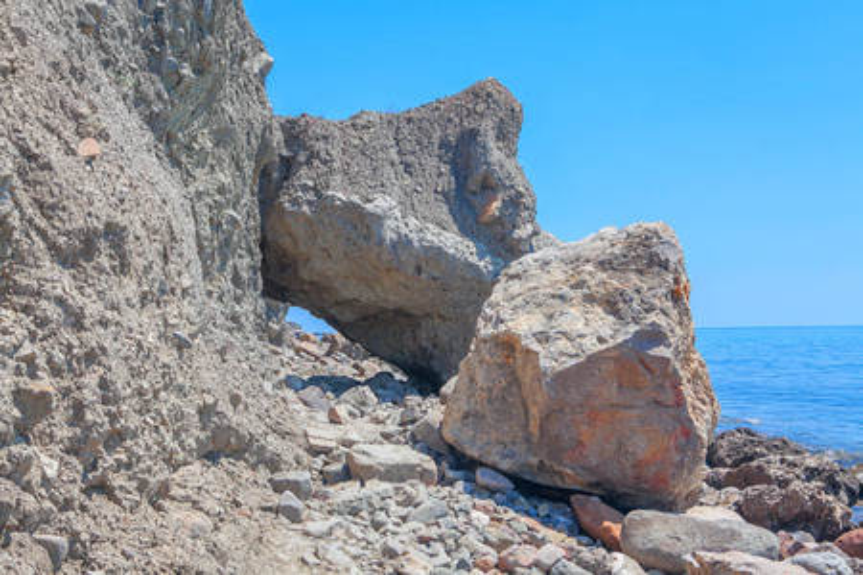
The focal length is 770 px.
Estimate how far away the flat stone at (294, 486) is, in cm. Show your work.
Edge pixels: (270, 485), (313, 485)
Actual size ~ 30.2 cm
Apparent size = 313 - 270 = 43 px
Distance = focal length * actual size / apparent size = 770 * 30.2 / 43 = 540.8 cm
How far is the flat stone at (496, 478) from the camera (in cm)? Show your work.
Edge pixels: (475, 472), (513, 489)
Actual size ~ 35.9 cm
Apparent size = sqrt((513 - 475)**2 + (489 - 472)**2) = 42 px
Distance = focal length * actual size / apparent size = 770 * 35.9 / 42 = 658.2 cm
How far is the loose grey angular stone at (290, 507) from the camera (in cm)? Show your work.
Edge pixels: (290, 492), (290, 522)
Actual size ~ 20.1 cm
Apparent size = 522 - 492 = 30 px
Distance = focal length * actual size / apparent size = 770 * 20.1 / 30 = 515.9 cm
